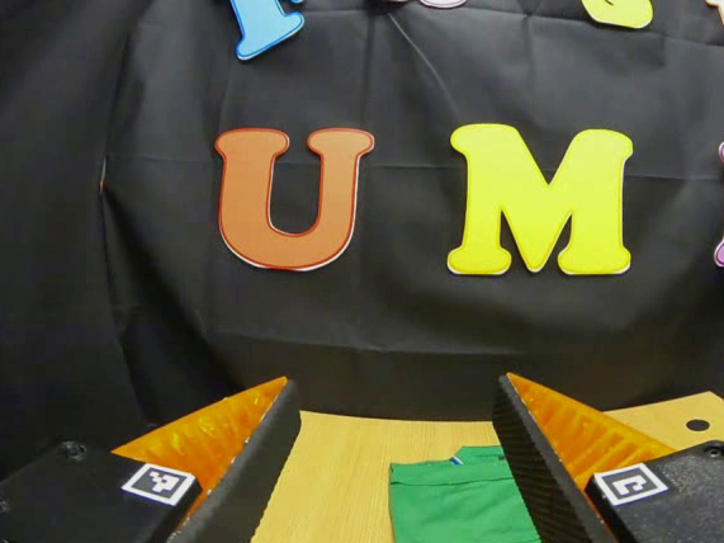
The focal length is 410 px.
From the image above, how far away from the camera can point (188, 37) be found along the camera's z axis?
70.6cm

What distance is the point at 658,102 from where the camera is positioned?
0.569 m

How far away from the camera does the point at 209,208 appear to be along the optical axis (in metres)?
0.738

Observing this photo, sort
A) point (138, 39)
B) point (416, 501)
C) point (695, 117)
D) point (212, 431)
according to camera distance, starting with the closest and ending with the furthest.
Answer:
point (212, 431)
point (416, 501)
point (695, 117)
point (138, 39)

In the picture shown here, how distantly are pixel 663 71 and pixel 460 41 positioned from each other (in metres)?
0.441

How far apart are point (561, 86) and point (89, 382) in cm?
112.4

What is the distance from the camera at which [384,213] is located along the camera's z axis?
69.7 cm

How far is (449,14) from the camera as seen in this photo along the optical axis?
0.642m

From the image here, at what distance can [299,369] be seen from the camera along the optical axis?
737mm

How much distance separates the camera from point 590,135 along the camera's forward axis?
0.609 meters

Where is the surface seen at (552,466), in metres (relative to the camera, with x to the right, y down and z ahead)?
(0.044, 0.057, 0.082)

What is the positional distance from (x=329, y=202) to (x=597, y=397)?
26.66 inches

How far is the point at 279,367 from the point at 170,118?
0.592 metres

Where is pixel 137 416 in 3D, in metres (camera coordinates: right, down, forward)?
(-0.494, 0.374, 0.738)

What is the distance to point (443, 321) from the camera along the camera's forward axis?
68.6cm

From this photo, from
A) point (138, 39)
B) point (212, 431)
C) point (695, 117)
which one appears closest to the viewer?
point (212, 431)

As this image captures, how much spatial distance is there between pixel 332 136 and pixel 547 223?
42.6 cm

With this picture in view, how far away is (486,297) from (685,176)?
0.474 m

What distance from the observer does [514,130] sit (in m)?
0.643

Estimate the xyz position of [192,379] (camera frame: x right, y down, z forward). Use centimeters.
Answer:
(-35.8, 26.6, 77.5)

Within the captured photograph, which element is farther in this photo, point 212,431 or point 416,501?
point 416,501

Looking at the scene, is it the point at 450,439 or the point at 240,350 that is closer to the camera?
the point at 450,439

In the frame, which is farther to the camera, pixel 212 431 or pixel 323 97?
pixel 323 97
